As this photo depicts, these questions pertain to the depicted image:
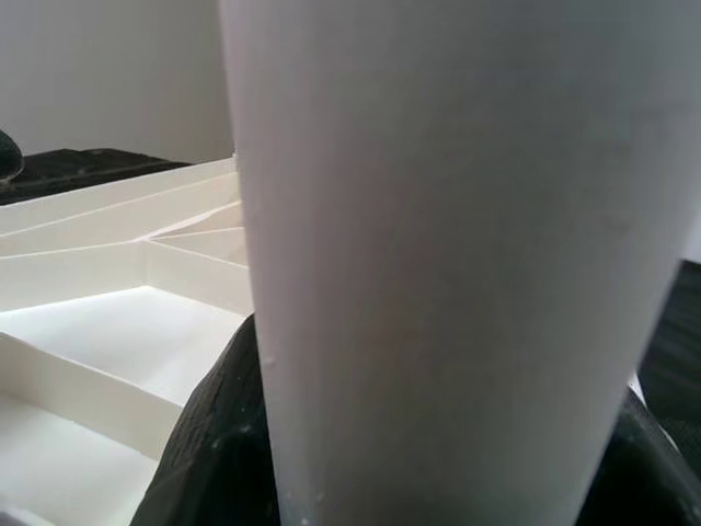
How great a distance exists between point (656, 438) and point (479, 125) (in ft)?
0.17

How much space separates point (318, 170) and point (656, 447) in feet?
0.19

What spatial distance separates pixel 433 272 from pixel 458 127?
1.5 cm

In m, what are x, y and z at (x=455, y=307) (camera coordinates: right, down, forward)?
(0.011, 0.005, 0.048)

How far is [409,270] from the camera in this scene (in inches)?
1.85

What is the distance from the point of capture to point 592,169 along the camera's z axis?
0.143ft

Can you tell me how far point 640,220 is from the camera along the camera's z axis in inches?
2.16

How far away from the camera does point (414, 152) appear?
0.140 ft

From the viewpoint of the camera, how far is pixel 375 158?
4.3cm

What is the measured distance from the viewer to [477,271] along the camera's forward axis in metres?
0.05

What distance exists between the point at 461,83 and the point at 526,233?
1.6cm

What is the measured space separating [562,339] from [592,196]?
0.02m

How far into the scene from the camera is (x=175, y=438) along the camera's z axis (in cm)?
6.1

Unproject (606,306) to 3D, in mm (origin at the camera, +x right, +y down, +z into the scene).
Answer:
(30, 6, 53)

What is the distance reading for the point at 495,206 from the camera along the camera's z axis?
0.04m

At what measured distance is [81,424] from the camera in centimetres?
17.3

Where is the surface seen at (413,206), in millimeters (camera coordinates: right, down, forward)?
(6, -5, 45)
